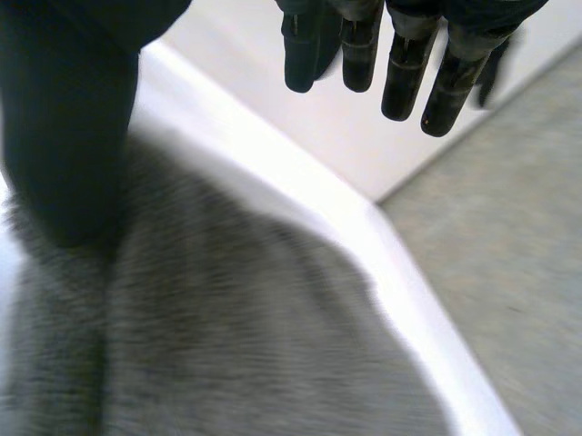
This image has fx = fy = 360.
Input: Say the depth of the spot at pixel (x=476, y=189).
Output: 70.8 cm
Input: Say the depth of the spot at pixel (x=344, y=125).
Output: 67.8 cm
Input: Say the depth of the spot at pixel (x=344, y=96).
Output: 63.6 cm
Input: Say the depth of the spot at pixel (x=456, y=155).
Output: 77.1 cm
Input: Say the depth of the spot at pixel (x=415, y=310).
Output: 52.7 cm
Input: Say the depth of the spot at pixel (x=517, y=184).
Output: 65.6 cm
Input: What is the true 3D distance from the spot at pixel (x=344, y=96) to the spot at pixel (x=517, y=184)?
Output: 36.0 cm
